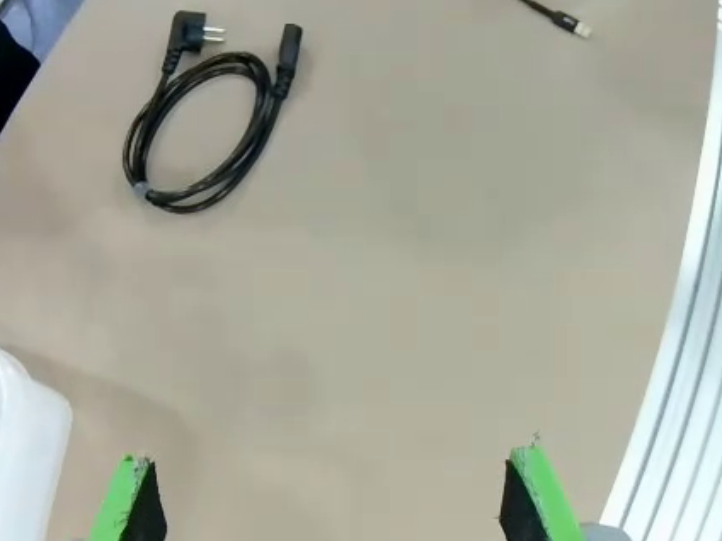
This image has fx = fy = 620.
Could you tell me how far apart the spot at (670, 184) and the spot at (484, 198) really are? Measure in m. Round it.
Roughly 0.16 m.
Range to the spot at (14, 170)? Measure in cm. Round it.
Maybe 49 cm.
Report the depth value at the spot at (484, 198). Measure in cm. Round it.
The depth is 46 cm.
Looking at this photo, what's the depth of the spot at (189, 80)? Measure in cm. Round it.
Maybe 50 cm.
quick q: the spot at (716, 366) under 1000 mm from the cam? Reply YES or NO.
YES
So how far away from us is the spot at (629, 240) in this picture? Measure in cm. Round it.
45 cm from the camera.
